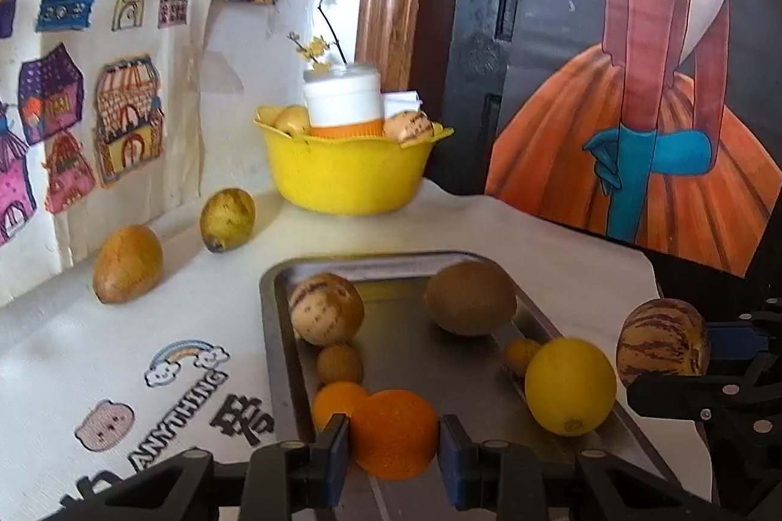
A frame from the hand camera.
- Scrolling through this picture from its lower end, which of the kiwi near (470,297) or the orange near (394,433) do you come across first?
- the orange
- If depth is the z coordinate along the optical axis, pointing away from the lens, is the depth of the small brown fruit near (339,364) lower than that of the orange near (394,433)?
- no
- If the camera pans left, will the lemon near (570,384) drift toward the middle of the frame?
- no
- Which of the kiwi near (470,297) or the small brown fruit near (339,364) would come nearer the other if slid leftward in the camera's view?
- the kiwi
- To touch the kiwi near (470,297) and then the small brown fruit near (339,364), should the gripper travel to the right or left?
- left
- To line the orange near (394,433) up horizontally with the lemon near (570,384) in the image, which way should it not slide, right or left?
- left
